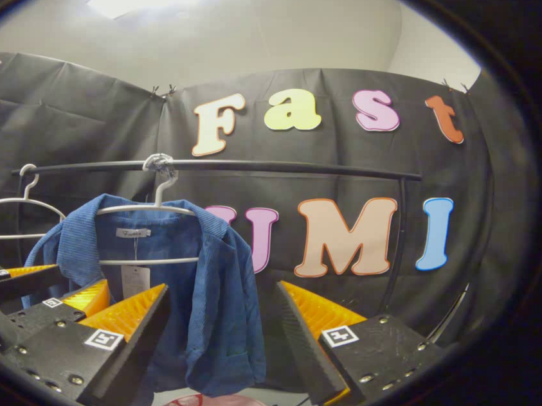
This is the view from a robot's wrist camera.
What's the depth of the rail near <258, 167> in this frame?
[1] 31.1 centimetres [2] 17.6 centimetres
1
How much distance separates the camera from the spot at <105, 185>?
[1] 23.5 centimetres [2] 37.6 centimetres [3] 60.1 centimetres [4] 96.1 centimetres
3
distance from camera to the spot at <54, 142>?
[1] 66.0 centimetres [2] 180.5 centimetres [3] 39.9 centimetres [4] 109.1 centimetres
3
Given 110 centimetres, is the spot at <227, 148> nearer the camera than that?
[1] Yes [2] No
1
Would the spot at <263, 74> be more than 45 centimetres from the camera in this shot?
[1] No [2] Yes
2
